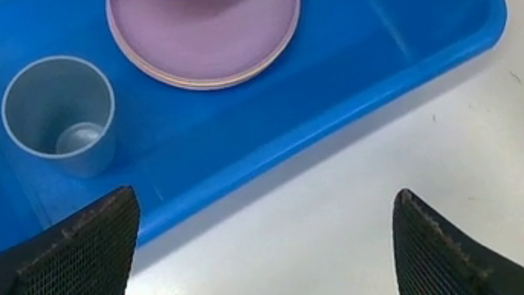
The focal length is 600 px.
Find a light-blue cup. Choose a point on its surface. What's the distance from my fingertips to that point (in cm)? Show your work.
Where the fingertips would meet: at (261, 196), depth ≈ 14.9 cm
Light-blue cup: at (60, 101), depth ≈ 55.0 cm
Forward = object depth − fingertip depth = 55.0 − 14.9 = 40.1 cm
Right of the fingertips ≈ -20.1 cm
Down from the fingertips ≈ -4.2 cm
Straight-line distance = √(forward² + right² + down²) = √(40.1² + (-20.1)² + (-4.2)²) = 45.1 cm
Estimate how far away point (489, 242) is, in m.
0.634
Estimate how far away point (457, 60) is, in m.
0.537
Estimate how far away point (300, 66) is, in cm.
66.3
